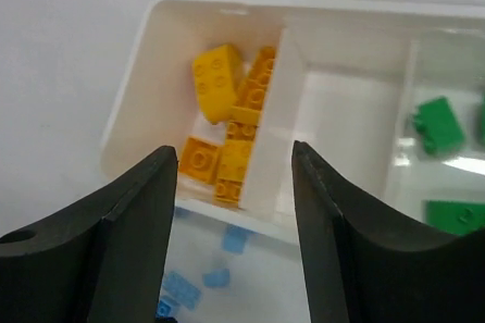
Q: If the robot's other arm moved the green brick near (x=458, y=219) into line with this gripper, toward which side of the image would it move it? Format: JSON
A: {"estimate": "left"}
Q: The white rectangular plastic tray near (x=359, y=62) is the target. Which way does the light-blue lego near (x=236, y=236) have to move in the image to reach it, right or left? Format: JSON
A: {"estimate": "right"}
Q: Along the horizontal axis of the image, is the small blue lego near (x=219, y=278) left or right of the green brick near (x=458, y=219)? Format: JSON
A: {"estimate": "left"}
